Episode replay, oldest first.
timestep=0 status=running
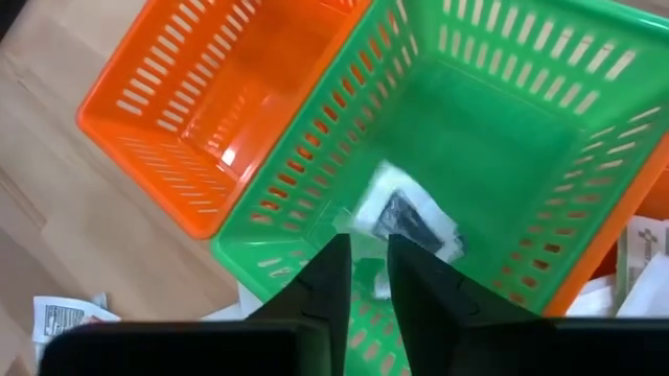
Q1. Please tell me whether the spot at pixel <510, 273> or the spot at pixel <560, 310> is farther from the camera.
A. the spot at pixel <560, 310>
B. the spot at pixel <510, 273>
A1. B.

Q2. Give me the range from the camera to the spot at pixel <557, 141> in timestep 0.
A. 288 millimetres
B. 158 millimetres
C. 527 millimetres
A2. B.

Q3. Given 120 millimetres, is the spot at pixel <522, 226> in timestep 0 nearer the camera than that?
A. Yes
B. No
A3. B.

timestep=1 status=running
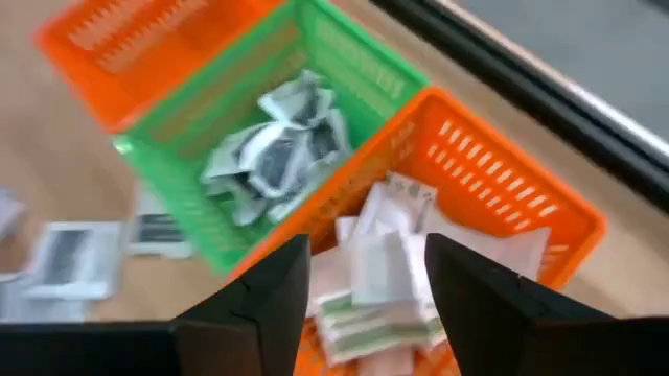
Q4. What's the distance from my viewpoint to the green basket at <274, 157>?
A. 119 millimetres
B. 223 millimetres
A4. B.

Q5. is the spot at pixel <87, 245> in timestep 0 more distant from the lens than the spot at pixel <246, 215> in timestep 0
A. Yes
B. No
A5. A.

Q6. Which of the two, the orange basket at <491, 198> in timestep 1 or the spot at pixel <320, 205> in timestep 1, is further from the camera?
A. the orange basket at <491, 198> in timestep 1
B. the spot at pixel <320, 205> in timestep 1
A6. A.

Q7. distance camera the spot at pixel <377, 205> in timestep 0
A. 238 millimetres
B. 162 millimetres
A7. B.

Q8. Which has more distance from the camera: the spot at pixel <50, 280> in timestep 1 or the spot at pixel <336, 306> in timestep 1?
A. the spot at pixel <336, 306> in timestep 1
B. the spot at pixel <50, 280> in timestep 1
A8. B.

